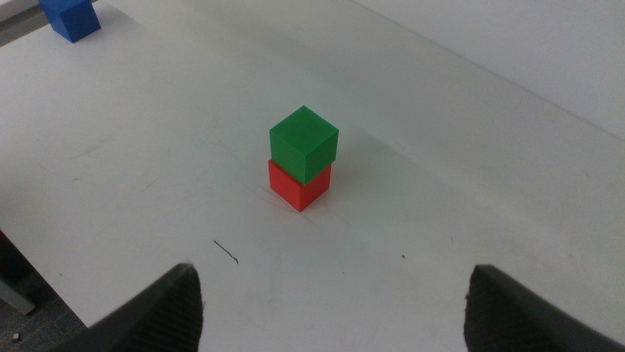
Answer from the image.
1. Is the green cube at (305, 137) the wrong answer to 'which is more to the left in this image, the green cube at (305, 137) or the blue cube at (74, 18)?'
yes
2. If the blue cube at (74, 18) shifted slightly right in the frame, would the horizontal distance between the blue cube at (74, 18) and the green cube at (305, 137) shrink?
yes
